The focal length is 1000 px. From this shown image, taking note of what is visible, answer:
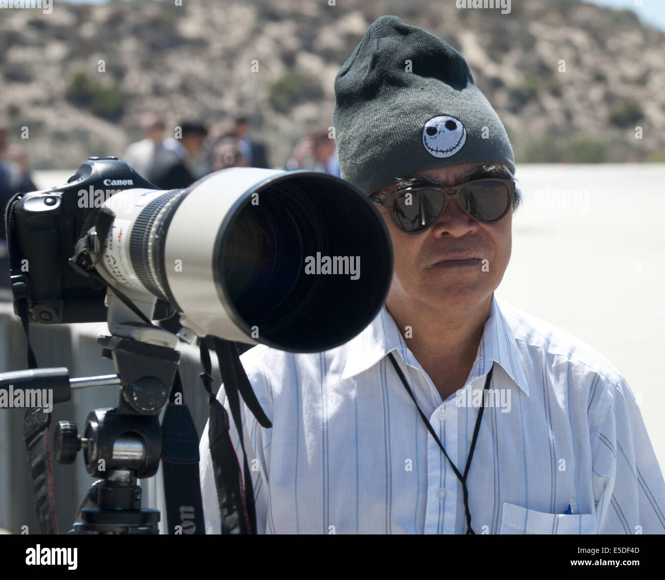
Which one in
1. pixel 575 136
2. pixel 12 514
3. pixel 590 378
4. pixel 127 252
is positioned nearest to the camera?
pixel 127 252

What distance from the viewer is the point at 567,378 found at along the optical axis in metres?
2.20

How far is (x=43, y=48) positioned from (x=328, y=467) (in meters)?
58.1

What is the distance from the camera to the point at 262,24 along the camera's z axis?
63.6 metres

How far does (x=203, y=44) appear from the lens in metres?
60.6

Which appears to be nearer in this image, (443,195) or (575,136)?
(443,195)

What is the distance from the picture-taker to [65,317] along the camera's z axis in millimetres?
1930

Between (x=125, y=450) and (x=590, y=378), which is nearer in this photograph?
(x=125, y=450)

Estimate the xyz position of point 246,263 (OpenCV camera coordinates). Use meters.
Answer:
(-0.14, -0.04, 1.65)

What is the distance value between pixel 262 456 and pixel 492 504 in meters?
0.50

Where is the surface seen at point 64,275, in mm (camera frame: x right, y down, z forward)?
(-513, -27, 1915)

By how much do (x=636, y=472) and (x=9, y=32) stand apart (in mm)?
58342

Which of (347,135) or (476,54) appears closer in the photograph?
(347,135)

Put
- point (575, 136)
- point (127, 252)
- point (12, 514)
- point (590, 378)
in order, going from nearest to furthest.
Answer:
point (127, 252) < point (590, 378) < point (12, 514) < point (575, 136)

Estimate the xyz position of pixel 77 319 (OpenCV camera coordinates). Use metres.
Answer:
(-0.50, 0.06, 1.94)

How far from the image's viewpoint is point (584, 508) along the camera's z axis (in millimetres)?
2111

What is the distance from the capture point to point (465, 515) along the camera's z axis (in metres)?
2.09

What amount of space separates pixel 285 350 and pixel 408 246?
781 millimetres

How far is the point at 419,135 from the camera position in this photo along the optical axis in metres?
2.28

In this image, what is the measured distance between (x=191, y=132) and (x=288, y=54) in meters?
52.9

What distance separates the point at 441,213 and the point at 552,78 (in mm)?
65719

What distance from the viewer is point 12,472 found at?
15.9 feet

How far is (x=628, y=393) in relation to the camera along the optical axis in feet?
7.24
